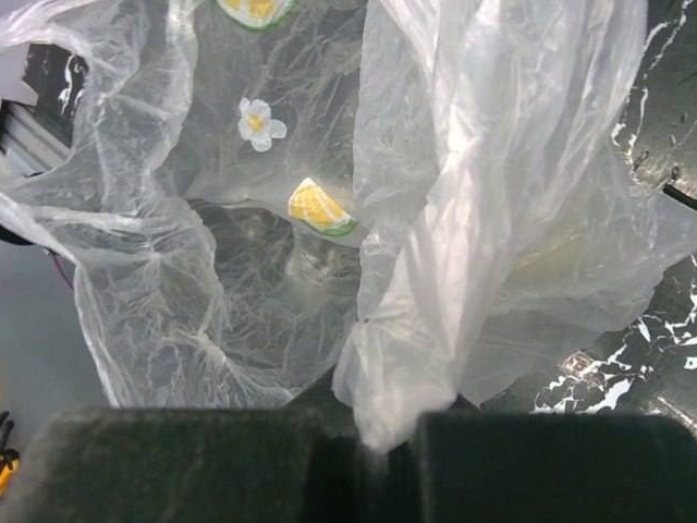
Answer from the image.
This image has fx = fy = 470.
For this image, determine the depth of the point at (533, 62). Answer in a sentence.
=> The point at (533, 62) is at a depth of 9.6 cm.
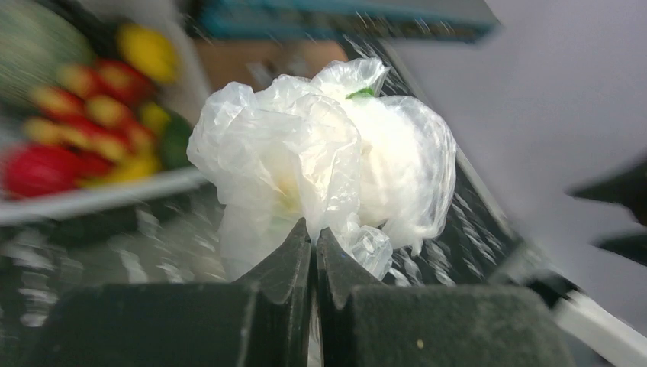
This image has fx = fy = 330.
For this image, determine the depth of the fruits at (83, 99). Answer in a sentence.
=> The fruits at (83, 99) is at a depth of 36.7 cm.
